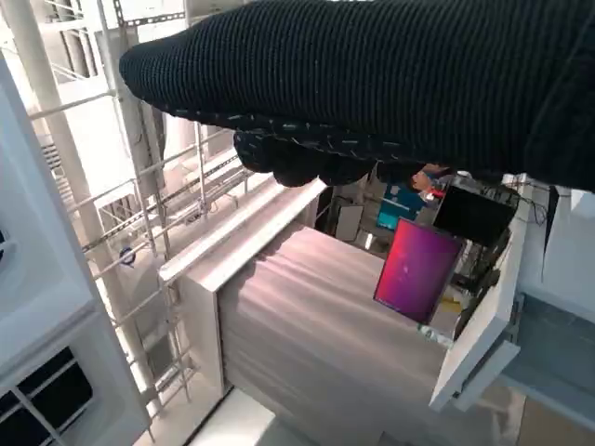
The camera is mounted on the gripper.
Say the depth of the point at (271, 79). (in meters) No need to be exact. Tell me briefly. Around 0.07m.
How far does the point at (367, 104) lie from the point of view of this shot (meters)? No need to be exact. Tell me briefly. About 0.07m.
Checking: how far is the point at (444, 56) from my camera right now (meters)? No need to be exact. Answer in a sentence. The point at (444, 56) sits about 0.06m away.
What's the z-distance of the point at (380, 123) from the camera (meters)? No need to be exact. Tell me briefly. Around 0.07m.
